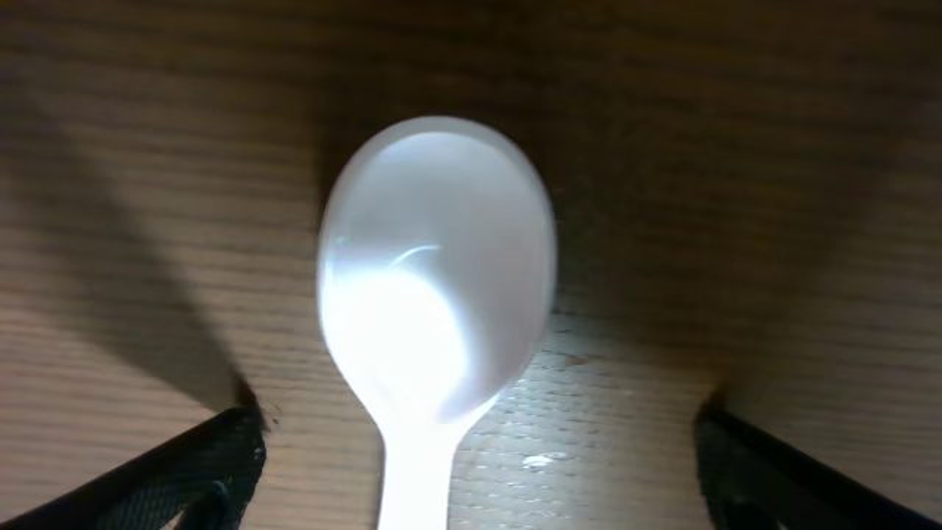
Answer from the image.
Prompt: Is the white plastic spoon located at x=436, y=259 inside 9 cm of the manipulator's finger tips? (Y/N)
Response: Y

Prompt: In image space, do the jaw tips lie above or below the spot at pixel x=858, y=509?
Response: above

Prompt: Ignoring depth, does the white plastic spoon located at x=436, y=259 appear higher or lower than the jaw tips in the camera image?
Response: higher

